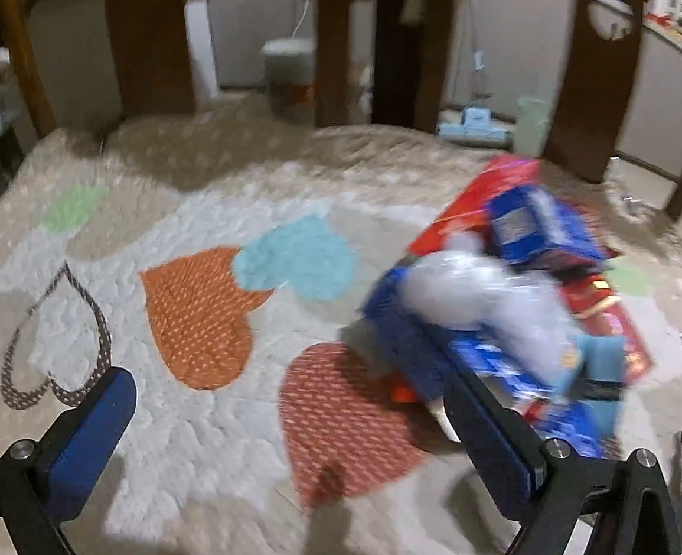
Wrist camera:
From the viewpoint of this photo, the point at (377, 475) is 16.4 centimetres away.
In camera coordinates, the point at (418, 453) has a depth of 17.3 centimetres.
Looking at the point at (270, 42) and the point at (61, 101), what sits nearer the lens is the point at (61, 101).
From the look of it, the point at (181, 328) is 21.6 centimetres from the camera.
Between the point at (103, 538) and the point at (518, 179), the one that comes first in depth is the point at (103, 538).
